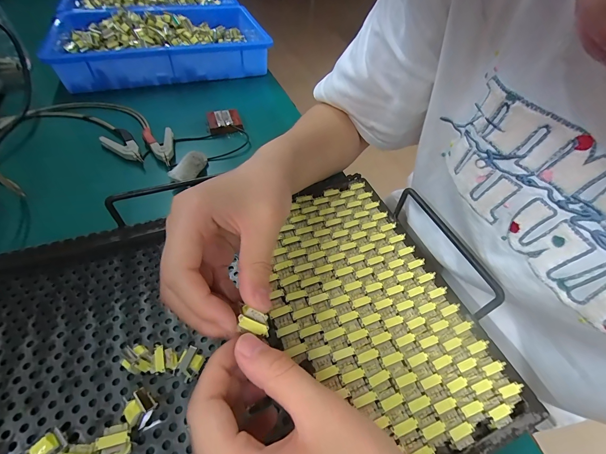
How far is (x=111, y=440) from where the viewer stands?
0.601 ft

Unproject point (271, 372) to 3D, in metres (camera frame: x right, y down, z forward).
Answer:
(-0.016, 0.072, 0.144)

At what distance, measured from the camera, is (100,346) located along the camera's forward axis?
0.233 metres

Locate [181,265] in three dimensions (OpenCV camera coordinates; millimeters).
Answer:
(-65, 21, 157)

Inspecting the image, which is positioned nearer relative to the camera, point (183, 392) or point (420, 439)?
point (420, 439)

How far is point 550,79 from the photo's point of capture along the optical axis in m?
0.185

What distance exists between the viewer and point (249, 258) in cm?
18.0

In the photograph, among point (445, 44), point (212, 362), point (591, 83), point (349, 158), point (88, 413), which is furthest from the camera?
point (349, 158)

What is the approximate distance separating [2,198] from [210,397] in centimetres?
37.7

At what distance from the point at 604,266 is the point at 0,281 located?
46.9 centimetres

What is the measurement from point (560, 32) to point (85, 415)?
39.5cm

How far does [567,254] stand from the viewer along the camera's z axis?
0.682 ft

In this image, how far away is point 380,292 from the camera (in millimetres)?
263

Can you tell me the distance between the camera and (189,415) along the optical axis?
0.444ft

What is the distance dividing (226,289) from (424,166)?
0.802ft

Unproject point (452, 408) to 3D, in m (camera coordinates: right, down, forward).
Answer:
(0.106, 0.128, 0.207)

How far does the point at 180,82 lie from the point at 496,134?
534 mm

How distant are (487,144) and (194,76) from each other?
0.512 m

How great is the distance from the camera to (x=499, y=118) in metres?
0.213

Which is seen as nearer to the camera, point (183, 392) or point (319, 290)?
point (183, 392)

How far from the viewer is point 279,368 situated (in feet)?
0.478

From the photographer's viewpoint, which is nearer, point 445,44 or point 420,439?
point 420,439

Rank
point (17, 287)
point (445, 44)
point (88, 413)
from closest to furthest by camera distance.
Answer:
point (88, 413), point (445, 44), point (17, 287)
